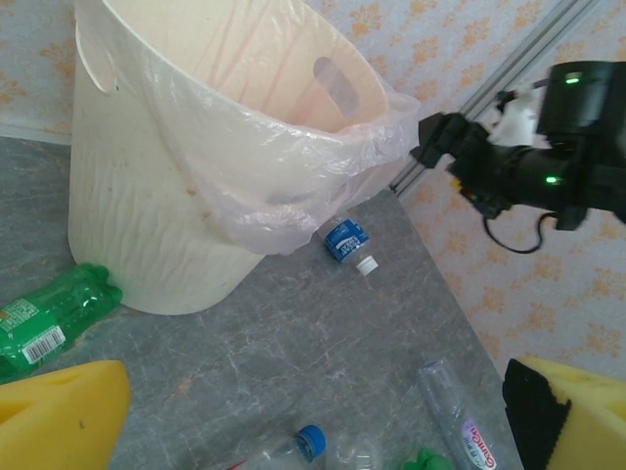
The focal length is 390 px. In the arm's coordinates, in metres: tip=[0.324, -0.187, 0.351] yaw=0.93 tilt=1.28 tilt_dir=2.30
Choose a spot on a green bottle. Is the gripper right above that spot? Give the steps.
Green bottle: pixel (42, 323)
Where the gripper would land: below the picture
Gap right in the picture: about -0.094 m
Gap up in the picture: about 0.129 m
Picture right, in the arm's axes = (cos(yaw), sin(yaw)) = (cos(0.93), sin(0.93)) = (0.598, 0.802)
Picture up, in the arm's axes = (-sin(yaw), cos(yaw)) = (-0.802, 0.598)
Move = gap right * picture right + gap up * picture up = -0.094 * (0.598, 0.802) + 0.129 * (-0.802, 0.598) = (-0.160, 0.002) m
Goal = tip + move = (0.324, -0.187) + (-0.160, 0.002) = (0.164, -0.185) m
Length of the move = sqrt((-0.160)^2 + 0.002^2) = 0.160 m
Lined up (within 0.02 m)? 0.160 >= 0.02, so no
